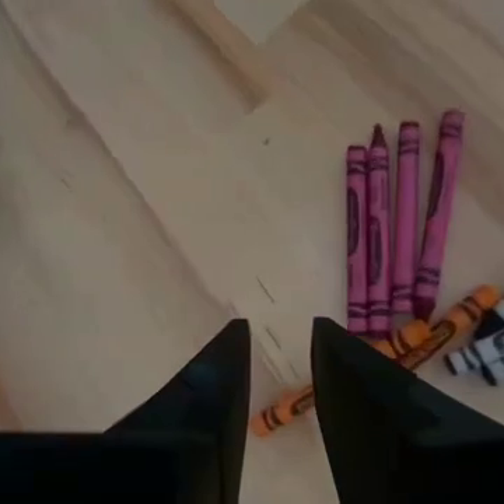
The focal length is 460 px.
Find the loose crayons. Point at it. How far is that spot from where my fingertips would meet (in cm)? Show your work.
Where the fingertips would meet: at (281, 332), depth ≈ 10.9 cm
Loose crayons: at (403, 231), depth ≈ 18.8 cm
Forward = object depth − fingertip depth = 18.8 − 10.9 = 7.9 cm
Right of the fingertips ≈ 5.8 cm
Down from the fingertips ≈ -2.8 cm
Distance = √(forward² + right² + down²) = √(7.9² + 5.8² + (-2.8)²) = 10.2 cm
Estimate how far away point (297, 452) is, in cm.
19.3
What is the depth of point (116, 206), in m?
0.242
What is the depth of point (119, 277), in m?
0.234
